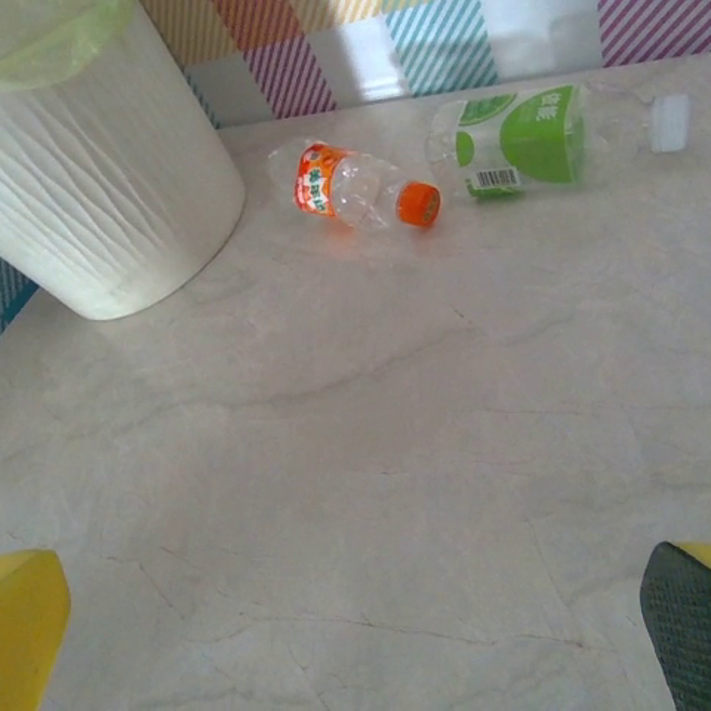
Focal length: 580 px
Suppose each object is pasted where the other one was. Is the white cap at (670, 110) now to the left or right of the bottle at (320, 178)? left
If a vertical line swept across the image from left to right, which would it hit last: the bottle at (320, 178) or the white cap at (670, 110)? the white cap
